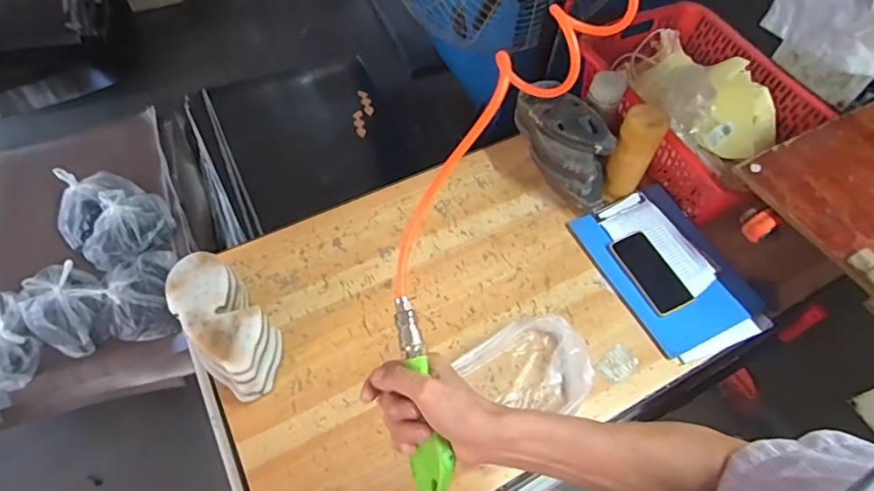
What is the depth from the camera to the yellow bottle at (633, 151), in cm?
104.8
